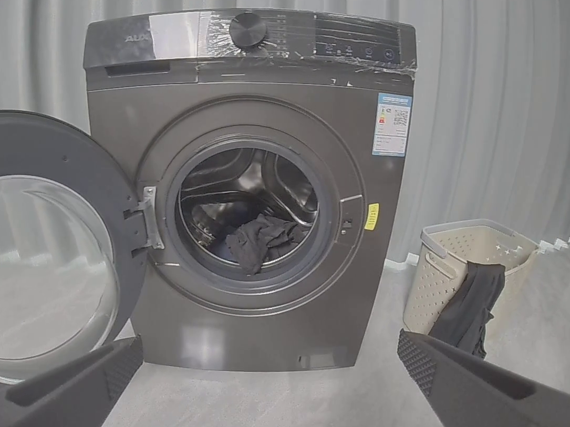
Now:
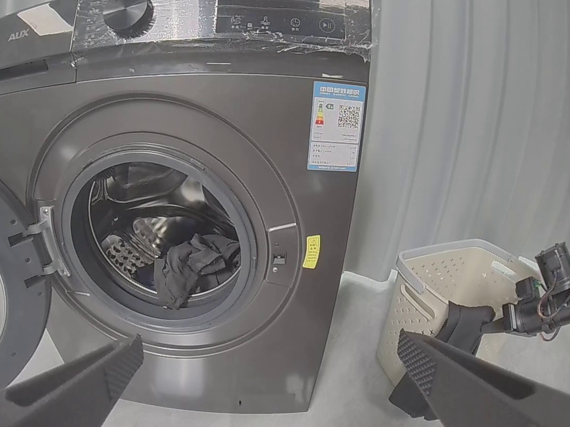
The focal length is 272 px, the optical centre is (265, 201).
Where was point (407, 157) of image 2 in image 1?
[421, 151]
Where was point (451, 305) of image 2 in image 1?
[469, 264]
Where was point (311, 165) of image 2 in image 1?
[374, 151]
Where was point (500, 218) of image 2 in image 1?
[502, 205]
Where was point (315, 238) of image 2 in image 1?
[375, 205]
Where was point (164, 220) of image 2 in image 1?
[223, 206]
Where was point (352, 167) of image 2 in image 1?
[401, 153]
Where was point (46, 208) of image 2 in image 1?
[150, 188]
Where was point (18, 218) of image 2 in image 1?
[133, 194]
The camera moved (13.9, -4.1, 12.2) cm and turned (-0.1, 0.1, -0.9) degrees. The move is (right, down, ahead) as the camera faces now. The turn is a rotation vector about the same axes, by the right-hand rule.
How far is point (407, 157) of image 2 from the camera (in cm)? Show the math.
Match in image 1: (421, 151)
Lens distortion: too large to triangulate
Depth by eye ~ 88.9 cm
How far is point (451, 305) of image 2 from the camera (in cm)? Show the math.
Match in image 1: (469, 264)
Lens distortion: too large to triangulate
Depth by eye ~ 44.1 cm
